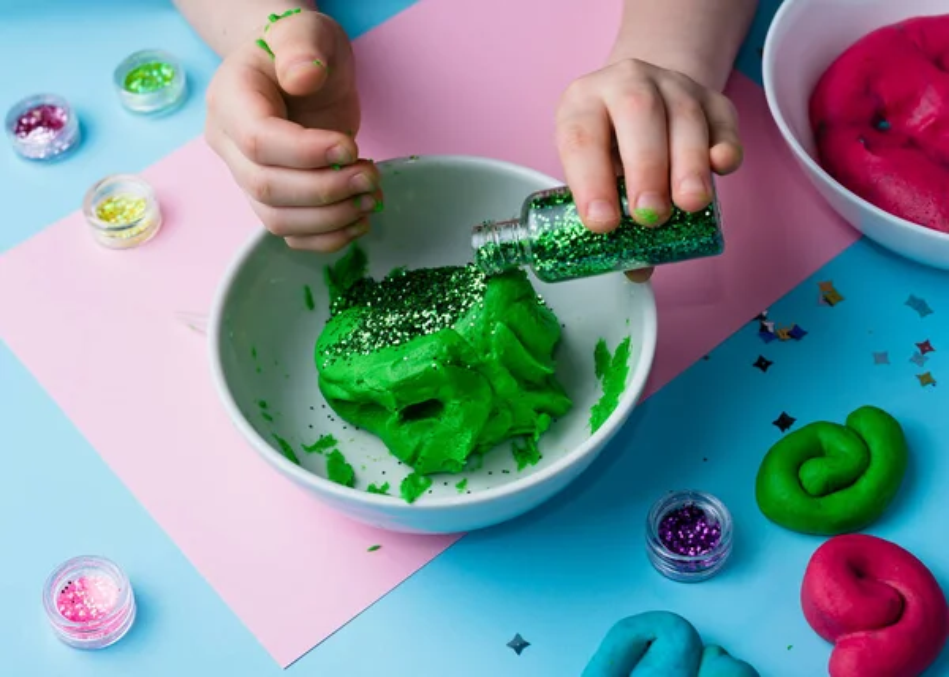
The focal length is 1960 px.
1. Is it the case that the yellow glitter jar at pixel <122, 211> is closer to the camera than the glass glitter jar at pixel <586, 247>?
no
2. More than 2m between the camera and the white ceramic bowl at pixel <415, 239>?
no
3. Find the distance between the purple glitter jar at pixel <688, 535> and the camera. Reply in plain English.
Somewhere near 0.668m.
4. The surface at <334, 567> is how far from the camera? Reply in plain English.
Depth: 0.676m.
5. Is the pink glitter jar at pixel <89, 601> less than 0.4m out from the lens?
no
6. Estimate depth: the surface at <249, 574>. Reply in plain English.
It's about 0.677m away.
